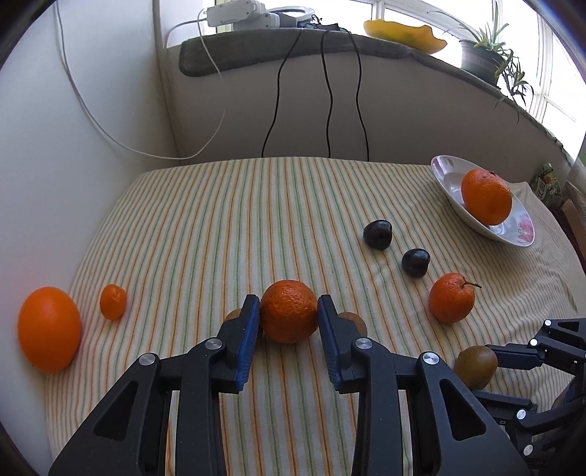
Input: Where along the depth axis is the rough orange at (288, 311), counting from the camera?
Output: 11 cm
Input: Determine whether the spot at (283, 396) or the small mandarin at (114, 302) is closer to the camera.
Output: The spot at (283, 396)
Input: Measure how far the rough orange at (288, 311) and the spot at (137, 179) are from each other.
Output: 29 cm
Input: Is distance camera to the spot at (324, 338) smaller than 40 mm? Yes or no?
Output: No
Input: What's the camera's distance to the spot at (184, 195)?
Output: 23 cm
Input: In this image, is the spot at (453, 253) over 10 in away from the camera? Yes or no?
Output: No
